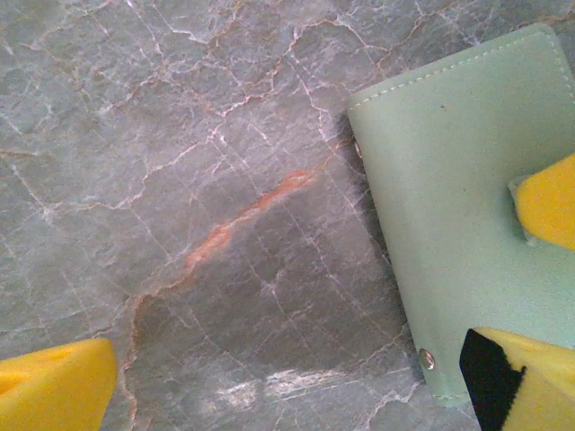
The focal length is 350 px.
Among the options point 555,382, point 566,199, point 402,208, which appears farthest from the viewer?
point 402,208

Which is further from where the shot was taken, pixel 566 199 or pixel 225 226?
pixel 225 226

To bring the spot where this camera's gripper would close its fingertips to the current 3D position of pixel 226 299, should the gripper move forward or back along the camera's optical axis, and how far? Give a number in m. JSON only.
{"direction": "forward", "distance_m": 0.028}

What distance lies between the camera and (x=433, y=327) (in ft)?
0.367

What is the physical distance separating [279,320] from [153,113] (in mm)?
83

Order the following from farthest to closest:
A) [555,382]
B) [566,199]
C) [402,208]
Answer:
[402,208] > [566,199] > [555,382]

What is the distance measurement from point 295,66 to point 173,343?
0.340 ft

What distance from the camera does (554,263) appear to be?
110mm

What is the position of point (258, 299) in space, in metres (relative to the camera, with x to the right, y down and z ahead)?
(-0.009, 0.029, 0.122)

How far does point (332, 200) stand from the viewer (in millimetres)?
123

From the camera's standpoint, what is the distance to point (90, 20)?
11.7 cm

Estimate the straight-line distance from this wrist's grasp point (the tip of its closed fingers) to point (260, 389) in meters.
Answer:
0.040

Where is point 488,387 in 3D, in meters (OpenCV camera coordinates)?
(0.049, 0.041, 0.083)

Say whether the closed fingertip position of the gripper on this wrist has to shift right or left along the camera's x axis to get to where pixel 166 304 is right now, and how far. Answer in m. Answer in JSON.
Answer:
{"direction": "left", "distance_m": 0.041}

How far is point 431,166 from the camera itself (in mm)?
107

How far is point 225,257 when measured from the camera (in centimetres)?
12.1

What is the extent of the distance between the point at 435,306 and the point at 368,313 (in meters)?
0.023

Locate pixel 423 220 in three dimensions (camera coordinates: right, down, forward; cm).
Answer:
(4.3, 0.1, 10.8)

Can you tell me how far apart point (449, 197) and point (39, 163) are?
0.133 metres

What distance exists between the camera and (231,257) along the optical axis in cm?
12.1

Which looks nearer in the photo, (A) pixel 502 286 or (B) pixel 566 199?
(B) pixel 566 199

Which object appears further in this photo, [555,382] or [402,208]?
[402,208]

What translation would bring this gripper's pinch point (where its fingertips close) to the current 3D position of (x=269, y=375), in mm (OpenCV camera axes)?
(-6, 21, 30)

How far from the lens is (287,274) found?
0.402ft

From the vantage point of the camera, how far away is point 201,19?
11.9 centimetres

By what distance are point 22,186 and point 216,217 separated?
6.5 centimetres

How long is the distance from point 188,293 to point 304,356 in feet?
0.151
